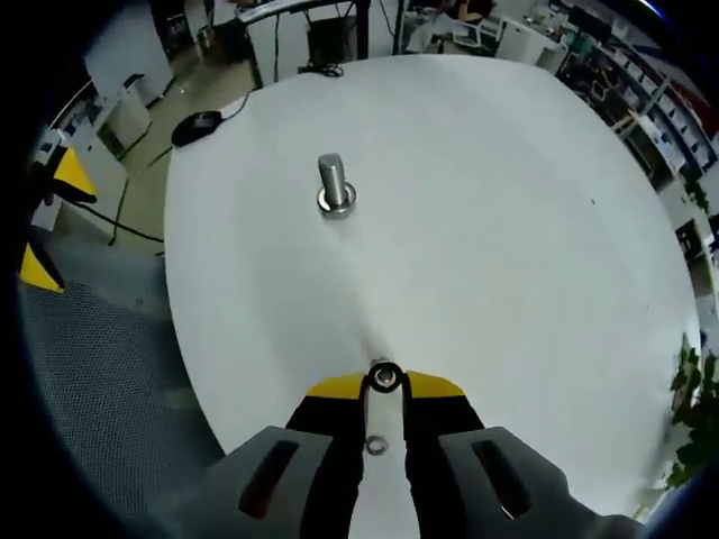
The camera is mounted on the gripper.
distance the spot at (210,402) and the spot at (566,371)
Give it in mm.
~368 mm

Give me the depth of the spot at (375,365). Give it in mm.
~123 mm

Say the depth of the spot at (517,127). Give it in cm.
~29.9 cm

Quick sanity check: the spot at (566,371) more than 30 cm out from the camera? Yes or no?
no

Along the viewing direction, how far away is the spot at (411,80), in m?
~0.328 m

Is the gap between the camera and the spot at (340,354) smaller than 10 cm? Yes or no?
no

